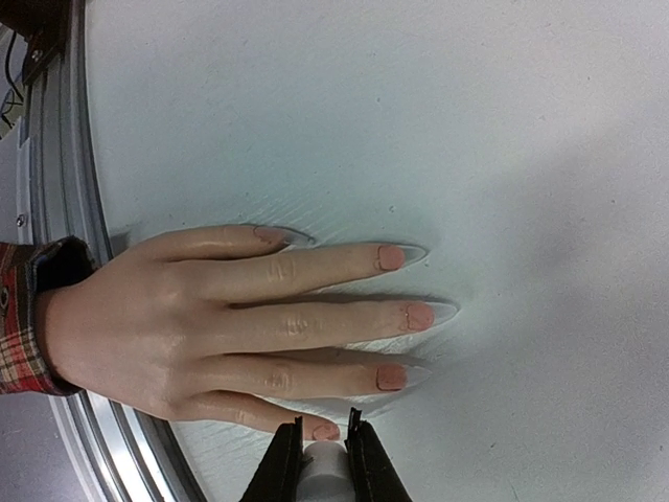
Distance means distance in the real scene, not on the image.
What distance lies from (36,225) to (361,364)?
259 mm

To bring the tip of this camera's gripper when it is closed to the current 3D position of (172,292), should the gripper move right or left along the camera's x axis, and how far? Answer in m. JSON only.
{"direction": "left", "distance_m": 0.063}

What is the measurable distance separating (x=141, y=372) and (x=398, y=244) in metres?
0.12

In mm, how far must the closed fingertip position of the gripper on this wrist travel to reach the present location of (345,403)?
53

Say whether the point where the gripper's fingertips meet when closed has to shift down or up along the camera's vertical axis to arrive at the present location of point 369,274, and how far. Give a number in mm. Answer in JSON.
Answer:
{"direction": "up", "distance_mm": 43}

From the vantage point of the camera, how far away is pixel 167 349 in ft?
0.42

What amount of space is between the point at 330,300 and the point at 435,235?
2.06 inches

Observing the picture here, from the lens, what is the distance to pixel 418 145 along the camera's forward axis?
6.07 inches

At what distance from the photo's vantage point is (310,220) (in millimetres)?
163

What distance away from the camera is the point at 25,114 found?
0.855 feet

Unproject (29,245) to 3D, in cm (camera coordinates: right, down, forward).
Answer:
(-22.7, -0.5, 21.0)

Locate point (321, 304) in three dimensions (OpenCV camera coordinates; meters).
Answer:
(-0.002, 0.019, 0.132)

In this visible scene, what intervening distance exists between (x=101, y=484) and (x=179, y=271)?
0.17 m

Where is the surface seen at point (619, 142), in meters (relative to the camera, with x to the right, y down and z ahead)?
(0.138, -0.052, 0.126)

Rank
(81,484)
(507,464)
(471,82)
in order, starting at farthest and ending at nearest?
1. (81,484)
2. (471,82)
3. (507,464)

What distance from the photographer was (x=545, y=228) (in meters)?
0.13

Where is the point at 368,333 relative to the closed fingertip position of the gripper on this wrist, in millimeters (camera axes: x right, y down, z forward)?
(13, -22, 35)

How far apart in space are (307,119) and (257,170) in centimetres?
3.6

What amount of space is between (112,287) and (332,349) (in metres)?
0.10

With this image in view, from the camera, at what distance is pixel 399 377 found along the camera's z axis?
0.13 metres

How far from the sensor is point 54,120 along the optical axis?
236 millimetres

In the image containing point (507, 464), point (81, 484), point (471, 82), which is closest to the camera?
point (507, 464)

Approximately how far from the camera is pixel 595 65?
0.13 m

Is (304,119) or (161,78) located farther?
(161,78)

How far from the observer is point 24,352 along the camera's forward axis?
13.3 cm

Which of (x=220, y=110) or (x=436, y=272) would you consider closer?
(x=436, y=272)
